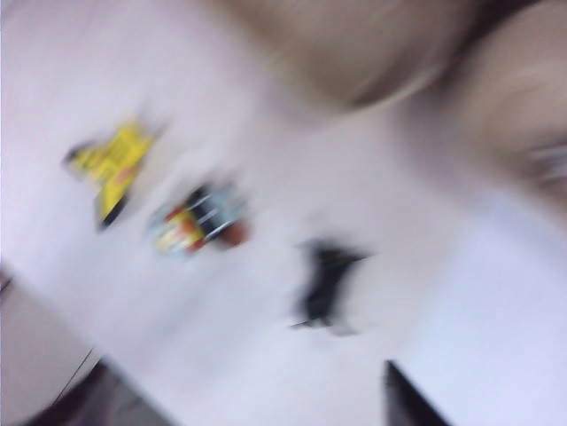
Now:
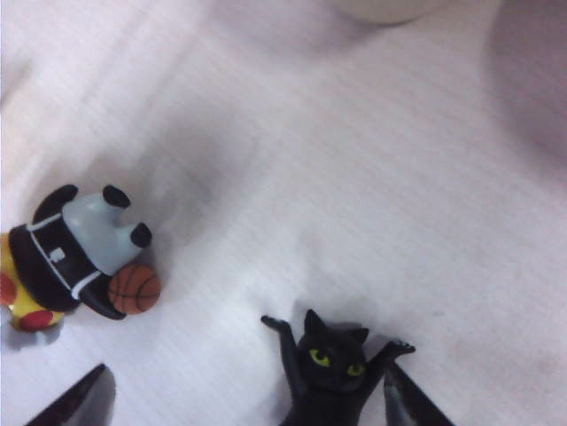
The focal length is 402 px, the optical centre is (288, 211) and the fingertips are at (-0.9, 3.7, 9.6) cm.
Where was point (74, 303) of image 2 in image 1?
[216, 235]
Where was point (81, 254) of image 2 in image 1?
[222, 212]
